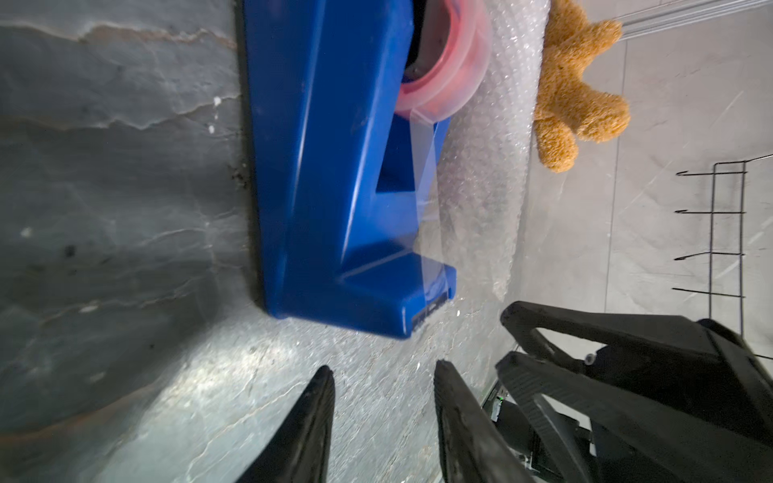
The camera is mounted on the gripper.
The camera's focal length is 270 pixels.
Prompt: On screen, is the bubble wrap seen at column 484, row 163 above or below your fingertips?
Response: above

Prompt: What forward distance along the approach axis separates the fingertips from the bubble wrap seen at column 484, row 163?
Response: approximately 13 cm

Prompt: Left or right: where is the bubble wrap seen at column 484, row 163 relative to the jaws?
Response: right

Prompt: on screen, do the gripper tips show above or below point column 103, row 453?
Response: above

